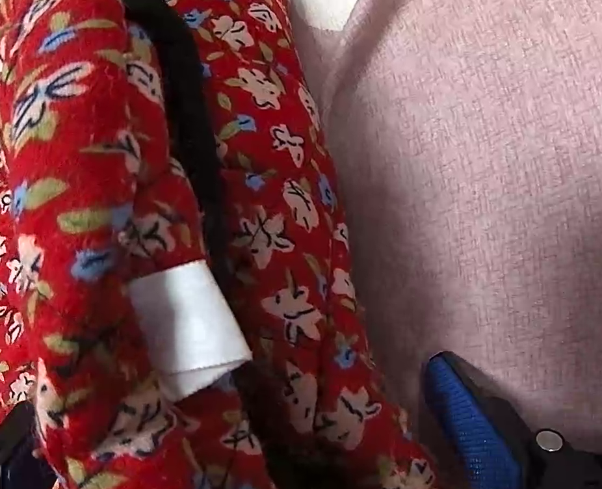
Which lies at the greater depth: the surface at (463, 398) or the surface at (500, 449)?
The surface at (463, 398)
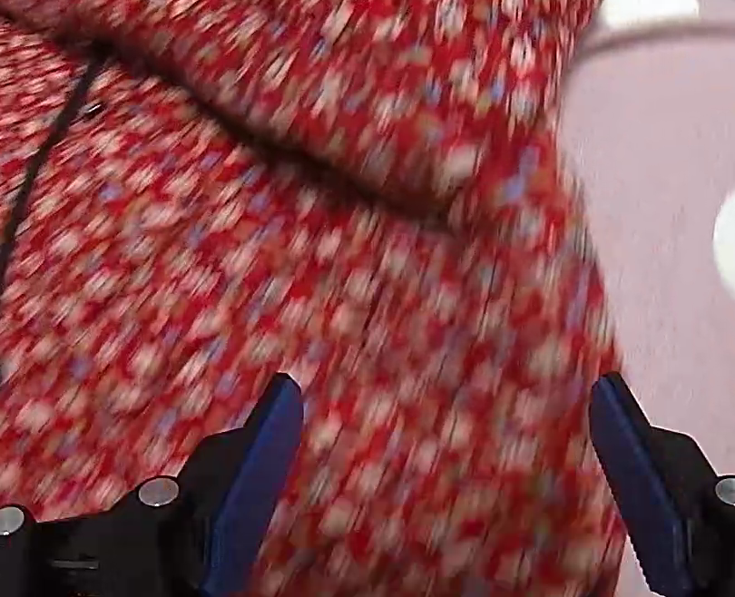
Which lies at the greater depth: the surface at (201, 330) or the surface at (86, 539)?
The surface at (201, 330)
